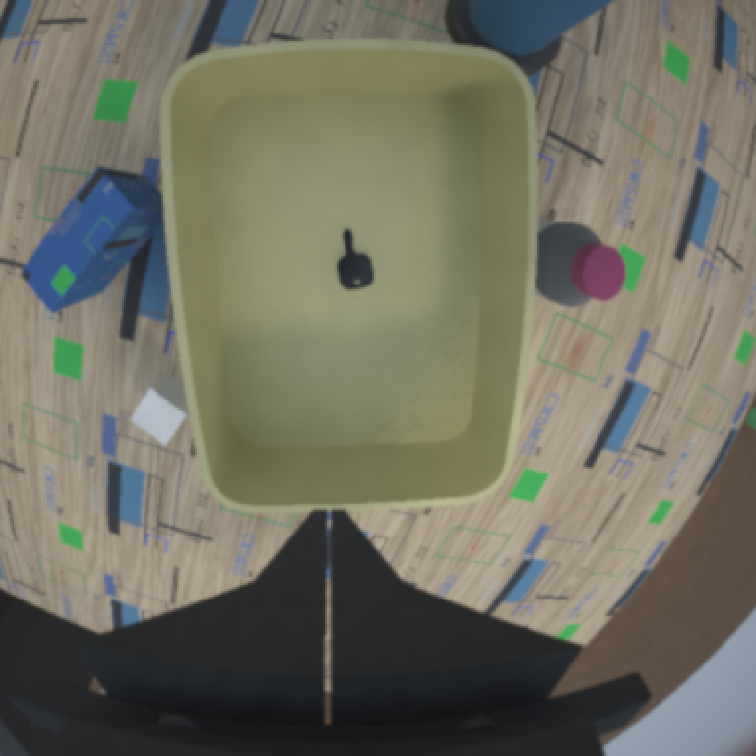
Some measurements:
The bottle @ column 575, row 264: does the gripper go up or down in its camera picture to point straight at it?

up

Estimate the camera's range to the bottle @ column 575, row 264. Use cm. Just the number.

19.7

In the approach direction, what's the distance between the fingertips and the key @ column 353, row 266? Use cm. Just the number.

23.0

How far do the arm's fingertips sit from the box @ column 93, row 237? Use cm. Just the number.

22.7

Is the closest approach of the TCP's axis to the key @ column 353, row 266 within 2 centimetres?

No.

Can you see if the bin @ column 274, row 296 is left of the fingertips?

Yes.

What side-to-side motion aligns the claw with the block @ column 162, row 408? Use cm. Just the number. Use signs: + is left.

12.5

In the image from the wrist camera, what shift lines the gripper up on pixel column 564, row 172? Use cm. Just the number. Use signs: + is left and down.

(-18.0, -12.0)

